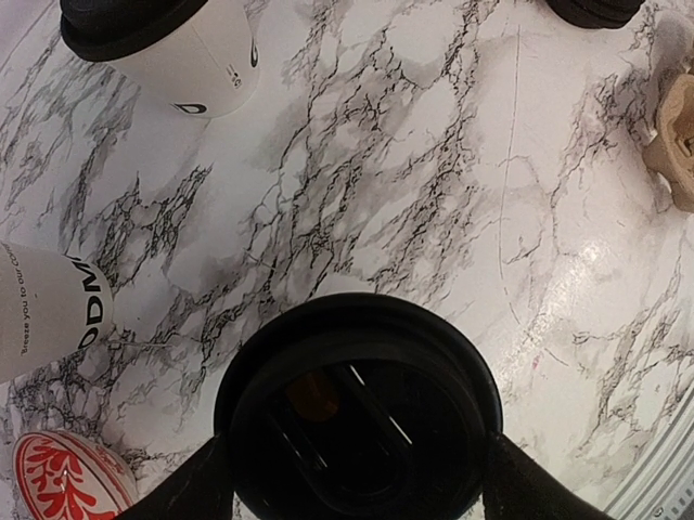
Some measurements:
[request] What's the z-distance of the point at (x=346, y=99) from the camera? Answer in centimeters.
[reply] 21.3 cm
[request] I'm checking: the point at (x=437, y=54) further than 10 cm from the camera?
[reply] Yes
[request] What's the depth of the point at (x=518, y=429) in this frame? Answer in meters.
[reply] 0.205 m
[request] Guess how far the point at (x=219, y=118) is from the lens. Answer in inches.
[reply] 8.5 in
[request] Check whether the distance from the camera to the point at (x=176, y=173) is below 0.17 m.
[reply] No
